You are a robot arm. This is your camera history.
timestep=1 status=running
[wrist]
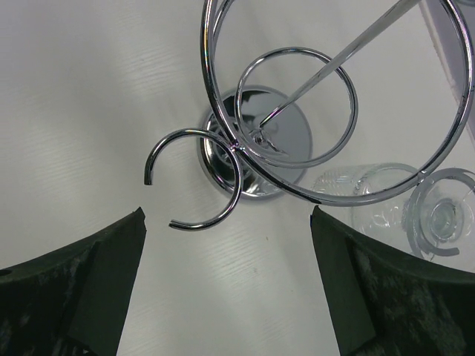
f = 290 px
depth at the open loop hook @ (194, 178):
35.9 cm
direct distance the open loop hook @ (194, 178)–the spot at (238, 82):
13.5 cm
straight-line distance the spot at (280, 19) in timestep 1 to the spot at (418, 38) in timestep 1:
21.5 cm
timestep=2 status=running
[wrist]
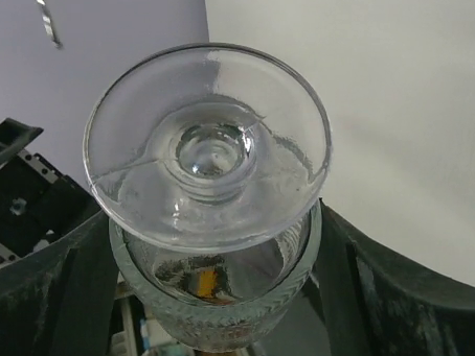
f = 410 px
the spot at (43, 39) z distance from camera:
76.2 cm
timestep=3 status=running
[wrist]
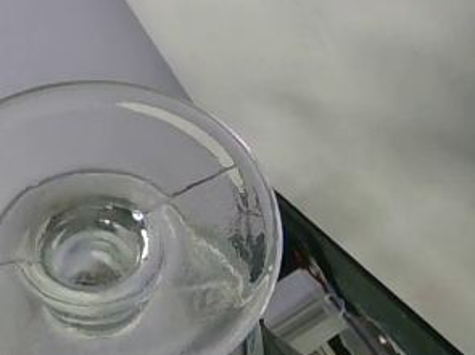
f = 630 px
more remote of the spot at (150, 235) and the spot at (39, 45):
the spot at (39, 45)
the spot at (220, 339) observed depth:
9.3 cm
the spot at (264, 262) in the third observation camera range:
10.0 cm
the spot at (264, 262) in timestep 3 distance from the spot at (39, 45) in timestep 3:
79.4 cm
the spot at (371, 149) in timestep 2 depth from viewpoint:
36.5 cm
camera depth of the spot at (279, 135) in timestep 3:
37.6 cm
